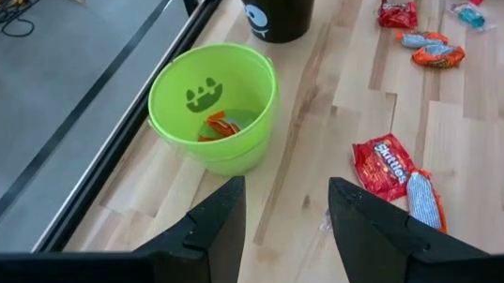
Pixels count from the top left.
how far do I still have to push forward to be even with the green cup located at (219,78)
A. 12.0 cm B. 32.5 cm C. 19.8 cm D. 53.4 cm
B
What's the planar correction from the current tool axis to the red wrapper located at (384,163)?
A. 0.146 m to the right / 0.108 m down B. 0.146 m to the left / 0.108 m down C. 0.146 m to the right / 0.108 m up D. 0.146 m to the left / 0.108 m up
A
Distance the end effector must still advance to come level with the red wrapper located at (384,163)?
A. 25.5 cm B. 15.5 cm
A
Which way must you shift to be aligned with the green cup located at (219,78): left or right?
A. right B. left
B
